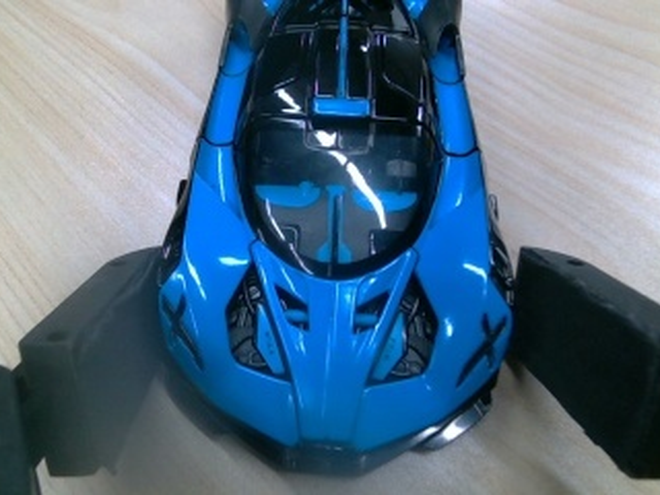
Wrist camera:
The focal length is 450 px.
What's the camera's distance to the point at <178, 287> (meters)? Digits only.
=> 0.074
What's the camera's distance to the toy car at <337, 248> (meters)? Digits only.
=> 0.077
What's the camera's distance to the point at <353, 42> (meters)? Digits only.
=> 0.088
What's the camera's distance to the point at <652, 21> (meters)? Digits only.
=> 0.165
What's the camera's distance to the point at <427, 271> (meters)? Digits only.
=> 0.076
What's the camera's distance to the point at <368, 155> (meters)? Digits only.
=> 0.081
